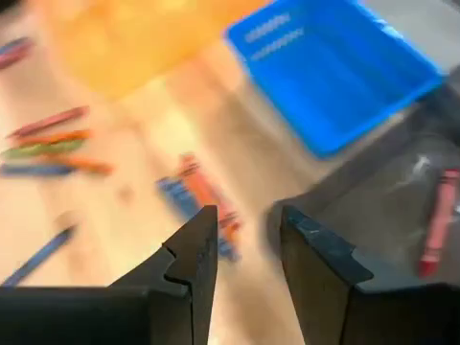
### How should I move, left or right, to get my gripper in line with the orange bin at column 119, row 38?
left

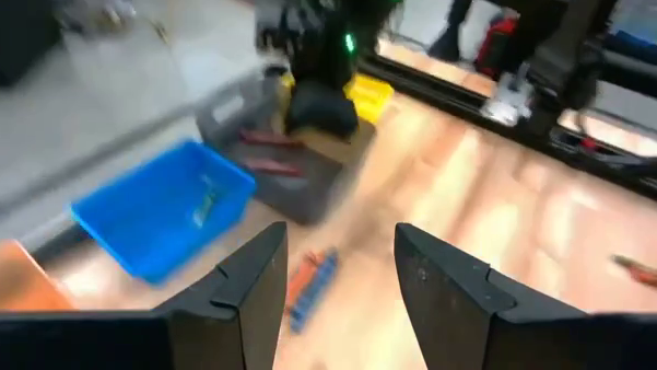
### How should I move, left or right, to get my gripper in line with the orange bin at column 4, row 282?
left

